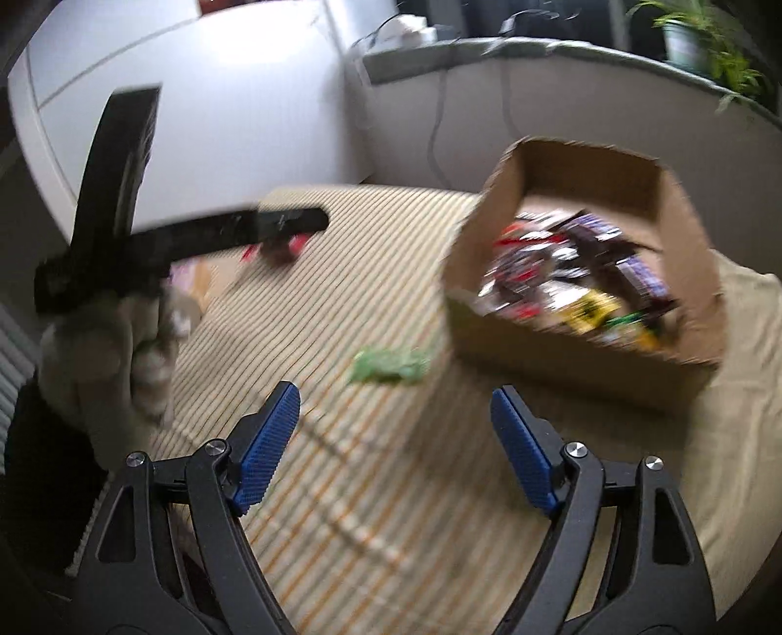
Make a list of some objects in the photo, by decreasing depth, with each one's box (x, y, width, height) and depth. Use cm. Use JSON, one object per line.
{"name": "green candy wrapper", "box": [349, 347, 80, 36], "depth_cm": 20.2}
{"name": "purple chocolate bar", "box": [563, 212, 59, 29], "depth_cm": 19.0}
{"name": "yellow candy packet", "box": [562, 290, 60, 45], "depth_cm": 16.4}

